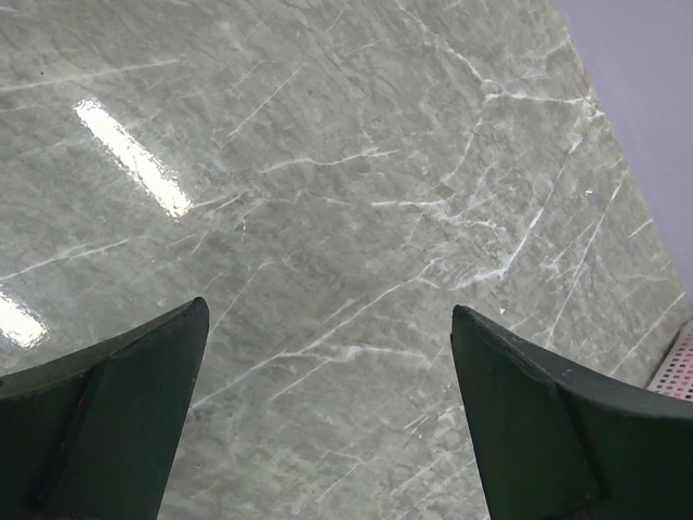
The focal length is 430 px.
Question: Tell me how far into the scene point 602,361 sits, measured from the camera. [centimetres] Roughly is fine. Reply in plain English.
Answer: The camera depth at point 602,361 is 55 centimeters.

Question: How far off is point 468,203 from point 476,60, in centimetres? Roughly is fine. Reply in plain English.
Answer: Measured point to point, point 476,60 and point 468,203 are 14 centimeters apart.

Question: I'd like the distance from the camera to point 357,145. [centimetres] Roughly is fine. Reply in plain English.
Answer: The z-distance from the camera to point 357,145 is 36 centimeters.

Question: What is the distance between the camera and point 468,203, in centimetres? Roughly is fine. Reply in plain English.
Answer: The distance from the camera to point 468,203 is 43 centimeters.

